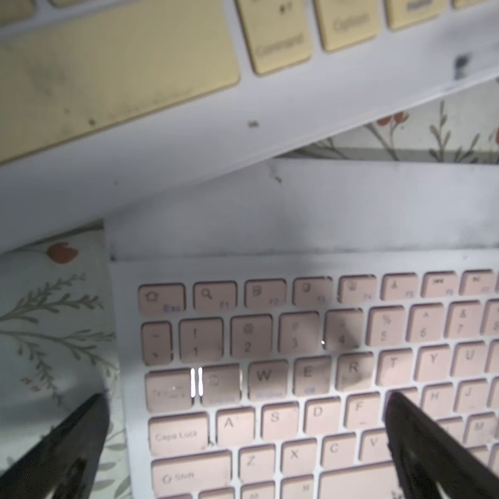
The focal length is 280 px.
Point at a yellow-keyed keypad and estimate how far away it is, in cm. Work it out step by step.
Location: (274, 19)
Edge pixels: (246, 38), (307, 23)
Size in pixels = √((307 − 246)² + (38 − 23)²) = 63 px
True size ≈ 1.4 cm
Distance from the camera = focal length × true size / size in pixels = 280 × 1.4 / 63 = 6.2 cm
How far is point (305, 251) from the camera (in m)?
0.097
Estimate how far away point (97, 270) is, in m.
0.087
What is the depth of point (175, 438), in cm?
10.3
